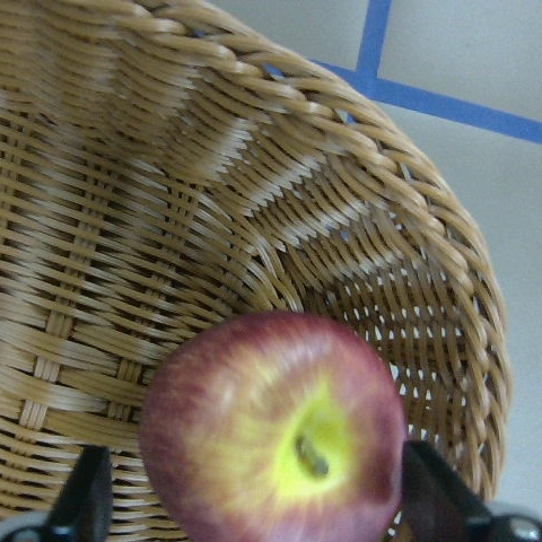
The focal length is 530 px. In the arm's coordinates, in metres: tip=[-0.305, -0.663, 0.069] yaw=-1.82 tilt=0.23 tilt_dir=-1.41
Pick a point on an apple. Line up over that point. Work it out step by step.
Apple: at (273, 420)
Where the gripper would land: (253, 460)
Offset right in the picture ≈ 0.005 m
Offset up in the picture ≈ 0.013 m
Picture right, in the arm's axes = (cos(yaw), sin(yaw)) = (cos(-1.82), sin(-1.82)) = (-0.247, -0.969)
Picture up, in the arm's axes = (-sin(yaw), cos(yaw)) = (0.969, -0.247)
Move = offset right * picture right + offset up * picture up = 0.005 * (-0.247, -0.969) + 0.013 * (0.969, -0.247) = (0.011, -0.008) m
New position = tip + move = (-0.305, -0.663) + (0.011, -0.008) = (-0.294, -0.671) m
Distance to move = sqrt(0.011^2 + (-0.008)^2) = 0.014 m
Lined up already (within 0.02 m)? 0.014 < 0.02, so yes
